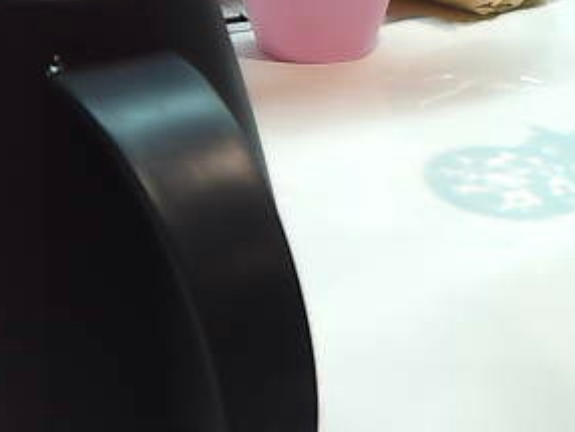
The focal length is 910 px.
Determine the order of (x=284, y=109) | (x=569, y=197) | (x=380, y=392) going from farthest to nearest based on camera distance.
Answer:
1. (x=284, y=109)
2. (x=569, y=197)
3. (x=380, y=392)

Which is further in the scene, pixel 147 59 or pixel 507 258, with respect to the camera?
pixel 507 258

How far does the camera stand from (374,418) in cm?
32.5

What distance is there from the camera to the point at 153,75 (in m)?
0.20

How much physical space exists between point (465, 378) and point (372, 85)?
30.5 centimetres

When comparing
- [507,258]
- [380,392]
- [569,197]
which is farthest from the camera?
[569,197]

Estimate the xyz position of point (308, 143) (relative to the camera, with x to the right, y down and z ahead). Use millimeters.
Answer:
(12, -41, 529)

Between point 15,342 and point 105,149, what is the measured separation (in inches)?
2.22

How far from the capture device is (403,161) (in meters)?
0.51

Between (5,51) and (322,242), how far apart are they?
0.25 metres

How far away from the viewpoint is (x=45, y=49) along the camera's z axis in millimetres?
195

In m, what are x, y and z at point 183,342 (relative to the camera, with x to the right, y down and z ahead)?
(-0.024, 0.030, 0.218)

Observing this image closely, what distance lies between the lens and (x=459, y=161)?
0.51 m

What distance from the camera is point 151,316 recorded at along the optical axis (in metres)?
0.21

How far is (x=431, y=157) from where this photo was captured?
515mm

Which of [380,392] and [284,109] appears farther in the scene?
[284,109]

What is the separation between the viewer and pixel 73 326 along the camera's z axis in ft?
0.69

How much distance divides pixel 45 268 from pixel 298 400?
0.06 m

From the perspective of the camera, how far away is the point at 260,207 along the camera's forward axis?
0.18 meters

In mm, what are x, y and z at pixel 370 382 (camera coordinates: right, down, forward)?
(31, 64, 343)

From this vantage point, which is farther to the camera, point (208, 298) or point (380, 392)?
point (380, 392)

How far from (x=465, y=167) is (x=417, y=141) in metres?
0.04

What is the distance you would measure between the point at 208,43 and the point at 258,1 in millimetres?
416
